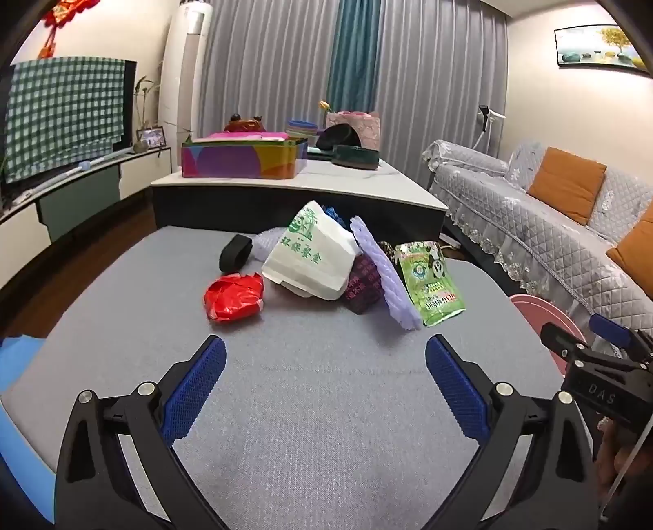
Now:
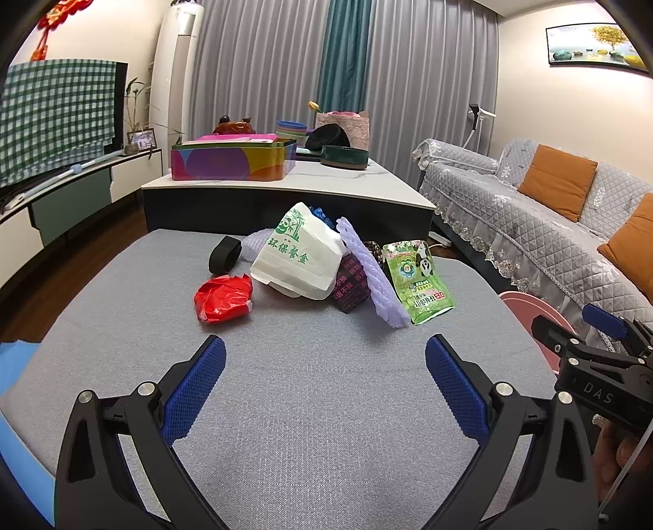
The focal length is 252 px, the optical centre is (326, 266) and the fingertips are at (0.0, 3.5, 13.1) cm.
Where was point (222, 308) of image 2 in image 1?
[233, 307]
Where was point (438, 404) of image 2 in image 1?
[447, 406]
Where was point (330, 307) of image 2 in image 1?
[342, 308]
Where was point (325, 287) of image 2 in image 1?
[337, 287]
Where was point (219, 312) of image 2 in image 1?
[230, 311]
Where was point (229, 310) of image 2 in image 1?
[240, 309]
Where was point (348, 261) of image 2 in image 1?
[361, 262]
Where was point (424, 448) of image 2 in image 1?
[433, 450]
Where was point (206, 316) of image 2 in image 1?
[216, 315]
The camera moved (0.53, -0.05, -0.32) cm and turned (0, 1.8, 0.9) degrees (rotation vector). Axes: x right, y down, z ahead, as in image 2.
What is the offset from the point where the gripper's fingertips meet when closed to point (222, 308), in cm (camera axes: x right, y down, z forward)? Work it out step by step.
Match in image 1: (233, 307)
Lens distortion: small
With the camera's turn undone = (233, 307) rotated by (0, -1.8, -0.9) degrees = (225, 309)
Parallax in x = 225 - 222 = 3 px, too small to triangulate
Depth by eye ≈ 25.0 cm
Right of the camera ≈ -11.1 cm
Down from the camera ≈ 4.5 cm
Offset = (right, down, depth) - fingertips = (-11.1, 4.5, 25.0) - (0.0, 3.5, 13.1) = (-11.1, 1.0, 11.9) cm
Between the fingers? no
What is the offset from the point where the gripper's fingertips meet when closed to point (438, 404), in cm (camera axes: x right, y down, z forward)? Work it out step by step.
Match in image 1: (447, 406)
Lens distortion: too large to triangulate
Depth by eye ≈ 19.9 cm
Right of the camera ≈ 10.8 cm
Down from the camera ≈ 13.4 cm
Offset = (right, down, depth) - fingertips = (10.8, 13.4, 19.9) - (0.0, 3.5, 13.1) = (10.8, 9.9, 6.8) cm
Between the fingers? no
